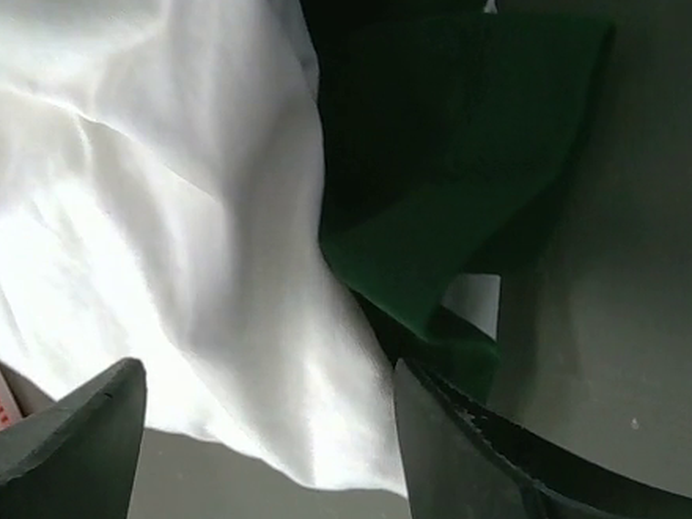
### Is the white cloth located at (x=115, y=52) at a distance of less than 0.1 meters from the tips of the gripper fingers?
yep

